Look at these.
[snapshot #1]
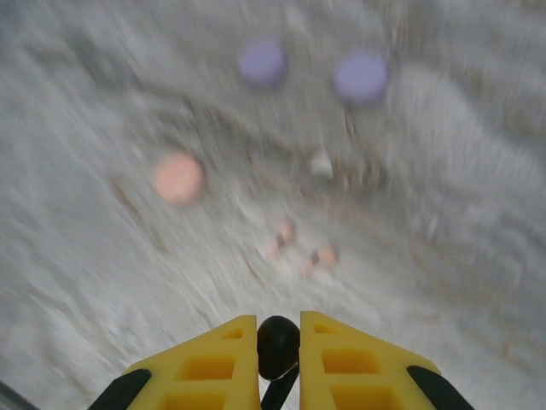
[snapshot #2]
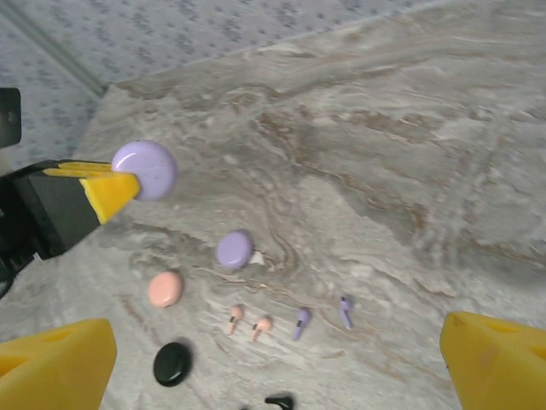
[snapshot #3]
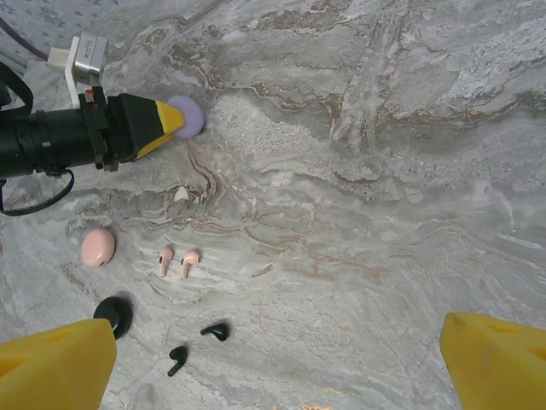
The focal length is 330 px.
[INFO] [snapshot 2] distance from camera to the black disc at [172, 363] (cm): 39.1
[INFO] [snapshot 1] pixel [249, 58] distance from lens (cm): 33.7
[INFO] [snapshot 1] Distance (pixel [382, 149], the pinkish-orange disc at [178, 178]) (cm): 18.7
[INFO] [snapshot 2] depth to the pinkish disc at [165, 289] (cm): 44.3
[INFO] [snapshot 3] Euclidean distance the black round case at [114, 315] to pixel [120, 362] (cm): 5.2
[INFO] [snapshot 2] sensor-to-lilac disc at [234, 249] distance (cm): 42.6
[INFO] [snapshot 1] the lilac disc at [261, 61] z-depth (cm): 33.2
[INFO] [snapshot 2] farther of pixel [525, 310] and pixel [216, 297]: pixel [216, 297]
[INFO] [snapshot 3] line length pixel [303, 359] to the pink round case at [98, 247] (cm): 28.9
